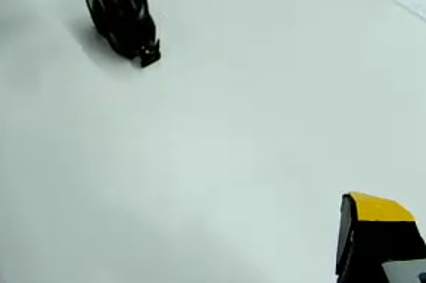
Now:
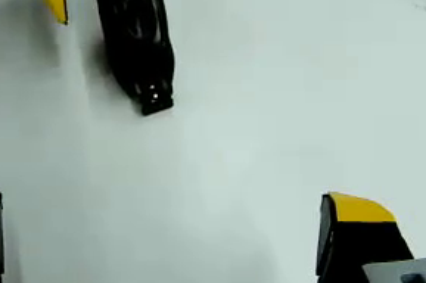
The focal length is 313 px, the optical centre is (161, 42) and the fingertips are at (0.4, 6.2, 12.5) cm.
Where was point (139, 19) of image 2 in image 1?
out of view
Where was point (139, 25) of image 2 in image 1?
[133, 2]
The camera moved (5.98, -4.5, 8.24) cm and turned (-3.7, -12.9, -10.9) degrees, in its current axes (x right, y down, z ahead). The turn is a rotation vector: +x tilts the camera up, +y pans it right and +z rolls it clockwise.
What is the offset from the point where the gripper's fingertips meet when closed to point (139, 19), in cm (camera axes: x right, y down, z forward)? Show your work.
Match in image 1: out of view, so can't triangulate
Depth by eye ≈ 20.5 cm
Right of the camera = (x - centre x) · depth / focal length = (139 - 161) · 20.5 / 313 = -1.4 cm
Down from the camera = (y - centre y) · depth / focal length = (19 - 42) · 20.5 / 313 = -1.5 cm
Offset = (right, down, depth) - fingertips = (-1.4, -1.5, 20.5) - (0.4, 6.2, 12.5) = (-1.8, -7.7, 8.0) cm
Between the fingers? no
